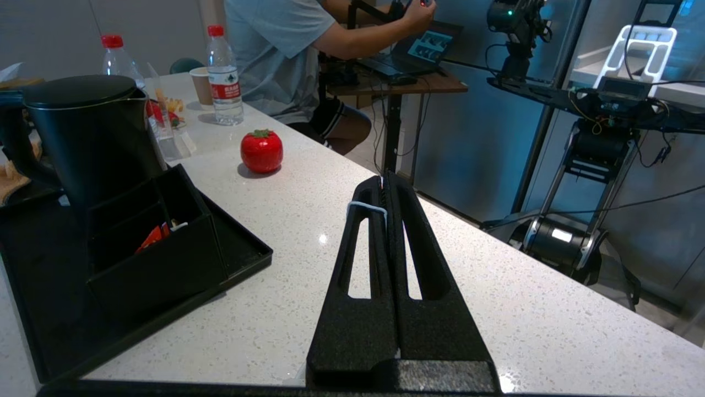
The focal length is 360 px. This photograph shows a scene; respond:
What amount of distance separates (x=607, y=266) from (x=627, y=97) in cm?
63.7

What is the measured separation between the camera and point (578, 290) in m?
0.415

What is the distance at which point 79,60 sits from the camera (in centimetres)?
170.3

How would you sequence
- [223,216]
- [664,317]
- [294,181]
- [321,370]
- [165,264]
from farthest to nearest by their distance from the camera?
[664,317]
[294,181]
[223,216]
[165,264]
[321,370]

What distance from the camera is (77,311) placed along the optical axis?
387 mm

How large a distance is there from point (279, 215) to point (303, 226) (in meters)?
0.048

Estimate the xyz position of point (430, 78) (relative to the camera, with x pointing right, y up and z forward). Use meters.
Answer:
(0.295, 0.468, 1.352)

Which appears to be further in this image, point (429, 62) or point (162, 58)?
point (162, 58)

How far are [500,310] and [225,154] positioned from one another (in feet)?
1.867

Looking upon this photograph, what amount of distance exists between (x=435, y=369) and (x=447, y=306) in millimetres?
17

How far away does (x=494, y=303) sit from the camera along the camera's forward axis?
0.400 meters

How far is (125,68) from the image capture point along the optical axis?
26.22 inches

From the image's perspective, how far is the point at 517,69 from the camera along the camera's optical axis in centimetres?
118.3

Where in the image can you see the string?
(366, 206)

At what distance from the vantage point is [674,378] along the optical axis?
32.7cm

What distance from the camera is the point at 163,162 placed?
1.707 ft

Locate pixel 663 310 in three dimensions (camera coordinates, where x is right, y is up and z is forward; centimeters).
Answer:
(116.1, -41.1, 131.0)

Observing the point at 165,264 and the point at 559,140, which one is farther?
the point at 559,140
